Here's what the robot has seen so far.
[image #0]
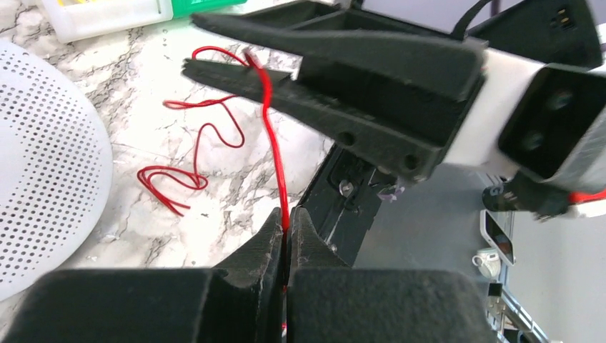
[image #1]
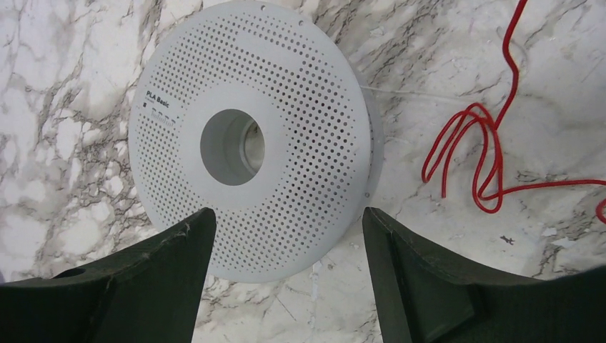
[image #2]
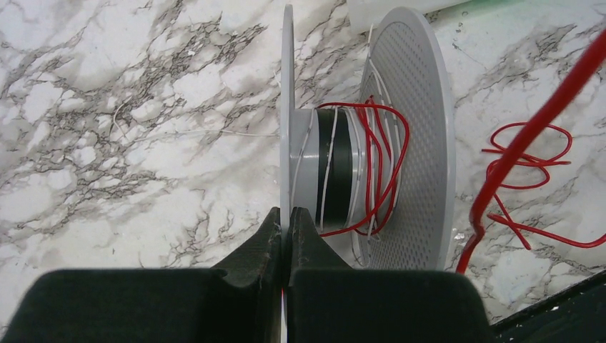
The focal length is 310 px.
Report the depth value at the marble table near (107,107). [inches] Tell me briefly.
That's 14.3 in.

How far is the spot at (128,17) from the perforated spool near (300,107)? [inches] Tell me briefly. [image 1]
10.2 in or so.

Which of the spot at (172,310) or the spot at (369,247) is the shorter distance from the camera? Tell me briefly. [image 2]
The spot at (172,310) is closer to the camera.

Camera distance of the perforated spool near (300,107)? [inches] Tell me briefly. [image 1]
Around 7.8 in.

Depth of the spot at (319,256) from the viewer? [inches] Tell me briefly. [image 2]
Its depth is about 3.4 in.

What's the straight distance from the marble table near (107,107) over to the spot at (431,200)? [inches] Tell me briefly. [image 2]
That's roughly 14.9 in.

